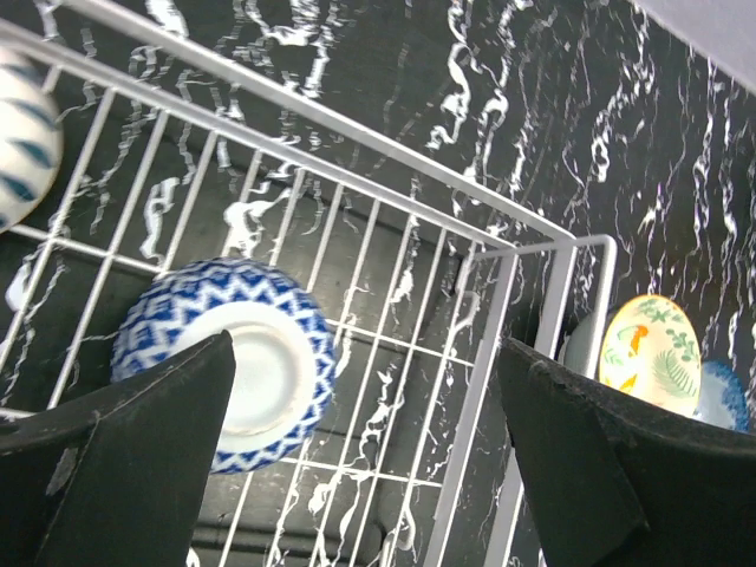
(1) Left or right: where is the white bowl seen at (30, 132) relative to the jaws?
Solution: The white bowl seen at (30, 132)? left.
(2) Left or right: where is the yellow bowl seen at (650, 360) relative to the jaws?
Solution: The yellow bowl seen at (650, 360)? right.
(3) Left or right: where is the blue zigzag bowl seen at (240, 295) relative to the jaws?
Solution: The blue zigzag bowl seen at (240, 295)? left.
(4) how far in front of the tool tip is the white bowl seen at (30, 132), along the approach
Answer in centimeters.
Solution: Estimated 9.4 cm.
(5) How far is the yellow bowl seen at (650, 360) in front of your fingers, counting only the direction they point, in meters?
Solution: The yellow bowl seen at (650, 360) is 0.130 m ahead.
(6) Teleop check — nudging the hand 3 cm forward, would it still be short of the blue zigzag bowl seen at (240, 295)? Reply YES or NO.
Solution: YES.
